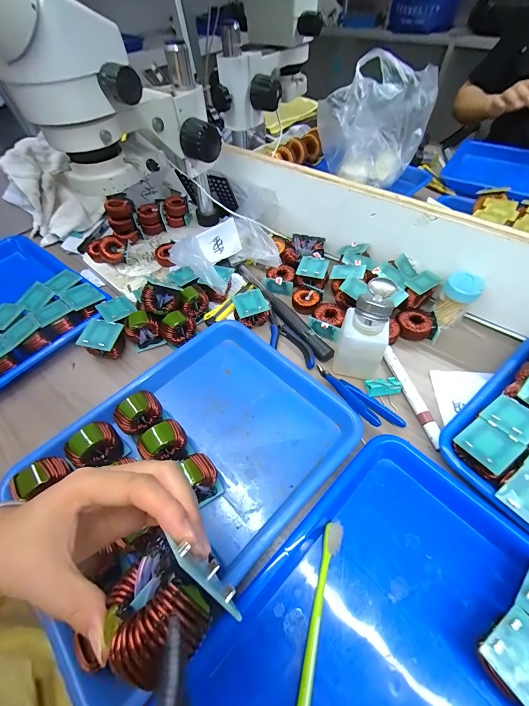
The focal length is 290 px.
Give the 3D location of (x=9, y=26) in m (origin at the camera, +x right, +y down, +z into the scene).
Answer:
(-0.219, -0.279, 0.249)

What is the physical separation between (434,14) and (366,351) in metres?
1.870

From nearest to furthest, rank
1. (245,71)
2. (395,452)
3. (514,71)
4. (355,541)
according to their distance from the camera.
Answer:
(355,541)
(395,452)
(245,71)
(514,71)

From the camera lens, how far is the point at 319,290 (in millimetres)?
469

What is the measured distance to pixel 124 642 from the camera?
117mm

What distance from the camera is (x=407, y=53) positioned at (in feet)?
4.547

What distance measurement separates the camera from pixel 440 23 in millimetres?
1302

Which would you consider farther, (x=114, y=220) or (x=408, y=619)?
(x=114, y=220)

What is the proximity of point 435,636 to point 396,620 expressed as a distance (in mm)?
31

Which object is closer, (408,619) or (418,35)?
(408,619)

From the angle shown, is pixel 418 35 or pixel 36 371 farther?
pixel 418 35

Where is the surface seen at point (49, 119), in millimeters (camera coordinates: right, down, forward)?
(-234, -255, 317)

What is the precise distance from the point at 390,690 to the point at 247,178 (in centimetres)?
69.2

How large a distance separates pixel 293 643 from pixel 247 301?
0.370 meters

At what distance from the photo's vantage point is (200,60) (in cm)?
72.8

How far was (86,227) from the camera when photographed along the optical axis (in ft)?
2.038

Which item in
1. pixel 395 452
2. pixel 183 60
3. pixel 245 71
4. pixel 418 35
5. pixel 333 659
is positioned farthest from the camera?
pixel 418 35

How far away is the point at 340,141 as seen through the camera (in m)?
0.594

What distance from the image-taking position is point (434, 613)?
0.249 meters

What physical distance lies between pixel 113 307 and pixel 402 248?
44.8 cm

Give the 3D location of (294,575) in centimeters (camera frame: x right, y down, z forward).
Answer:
(2.7, 20.4, 26.7)

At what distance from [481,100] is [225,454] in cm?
112.8

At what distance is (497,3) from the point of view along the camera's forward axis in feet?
3.965
